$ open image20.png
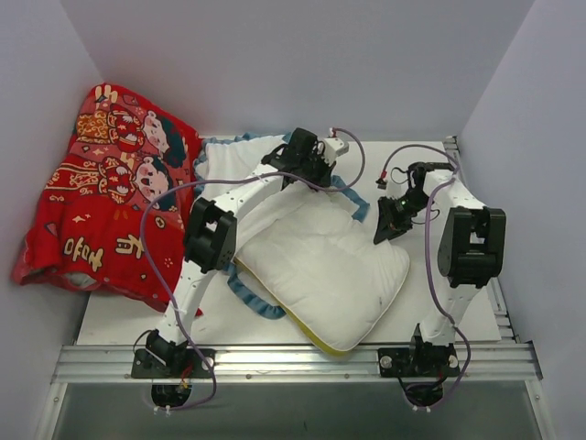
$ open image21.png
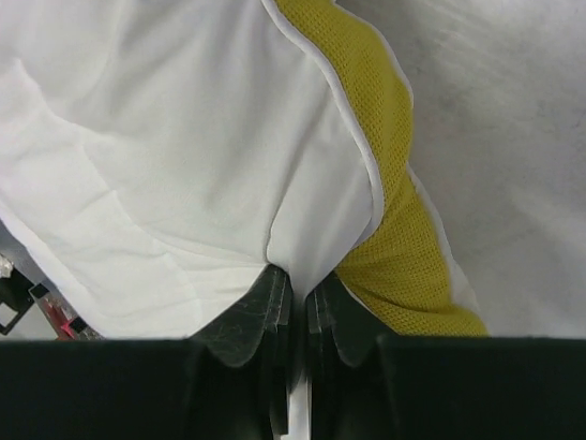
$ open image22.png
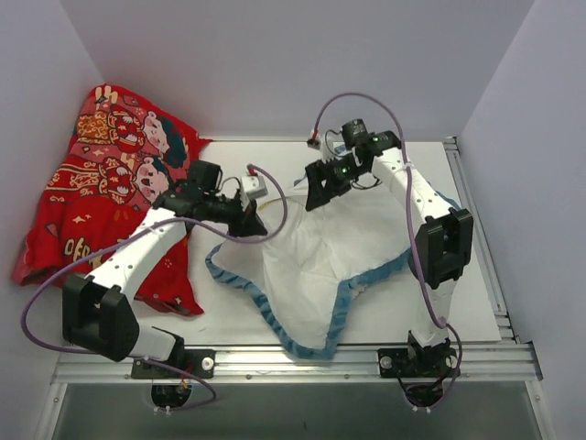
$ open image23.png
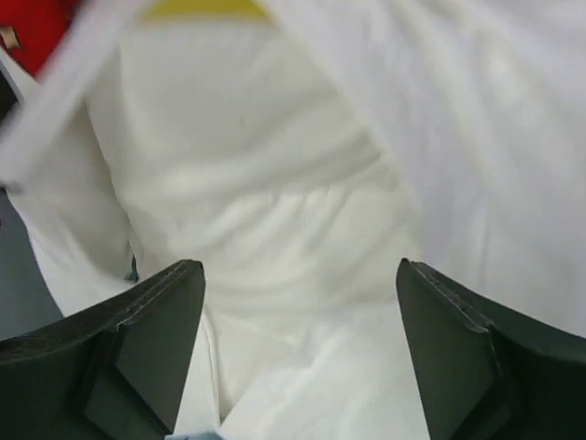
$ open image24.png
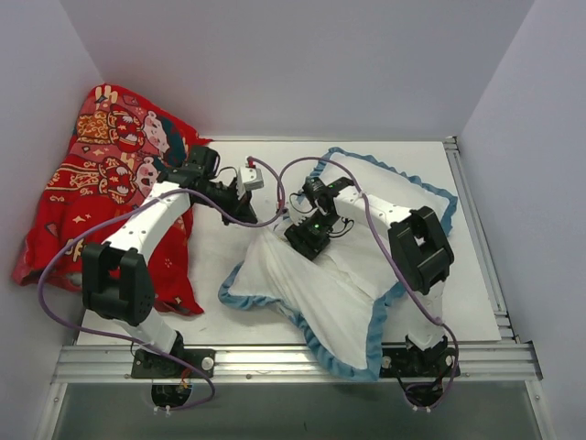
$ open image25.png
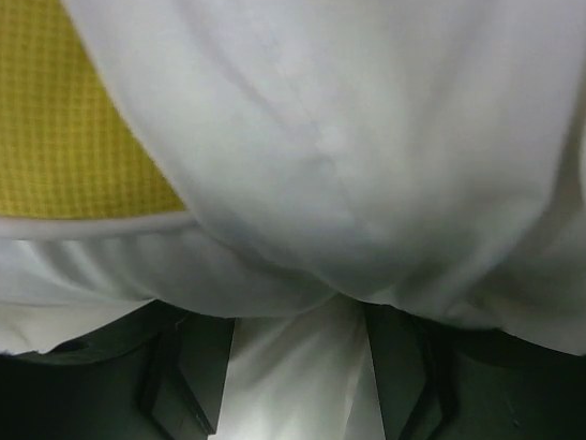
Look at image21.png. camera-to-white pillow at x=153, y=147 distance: 17.3 cm
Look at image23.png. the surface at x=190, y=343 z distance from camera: 13.5 cm
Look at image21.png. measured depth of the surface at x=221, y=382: 4.0 cm
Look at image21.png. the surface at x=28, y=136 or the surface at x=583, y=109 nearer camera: The surface at x=583, y=109
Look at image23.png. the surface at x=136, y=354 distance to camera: 9.1 cm
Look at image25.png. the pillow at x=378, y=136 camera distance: 6.8 cm
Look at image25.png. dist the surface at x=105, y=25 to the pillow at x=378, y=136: 4.5 cm
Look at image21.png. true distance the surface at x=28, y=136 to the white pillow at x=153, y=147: 10.1 cm
